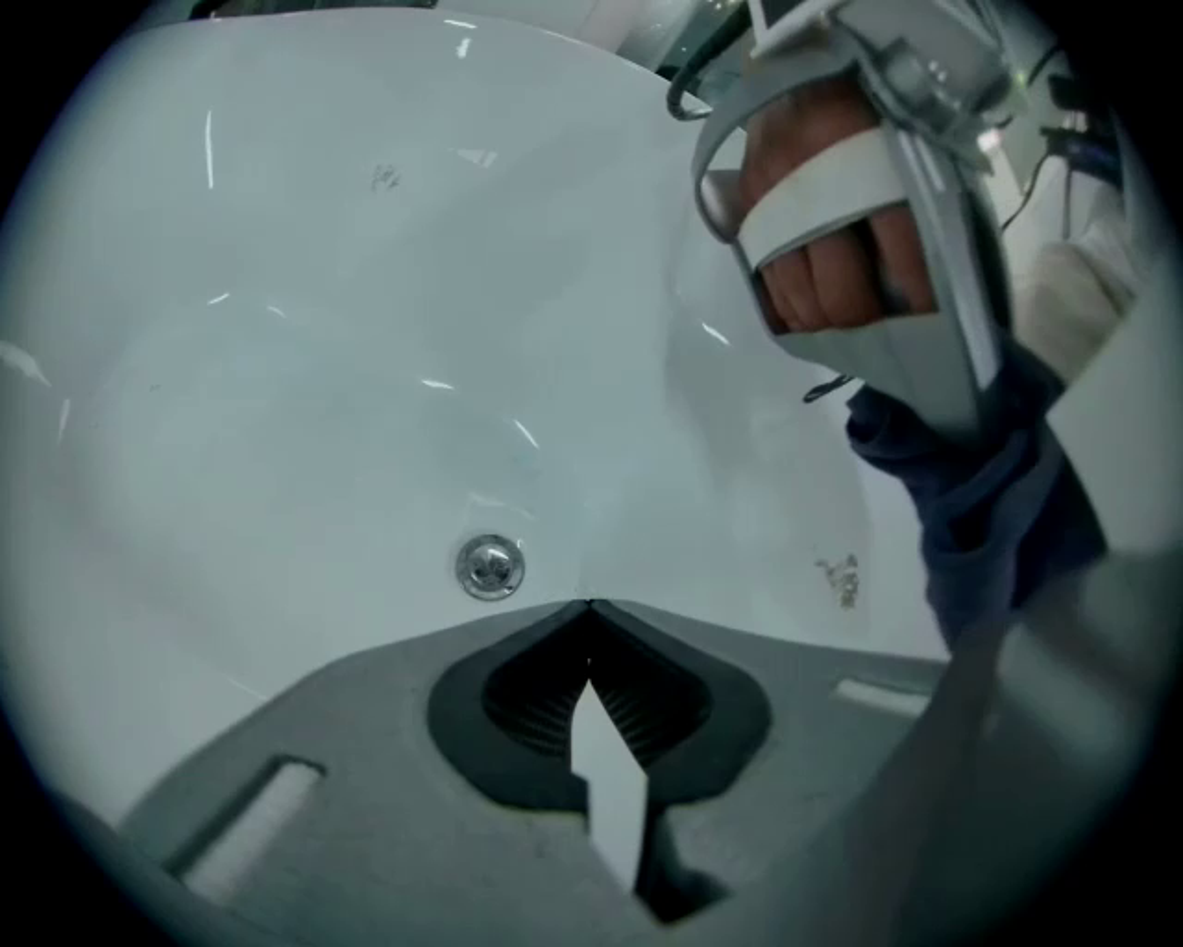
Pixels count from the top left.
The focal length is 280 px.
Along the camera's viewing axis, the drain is 0.28 meters out.
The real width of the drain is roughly 0.07 meters.
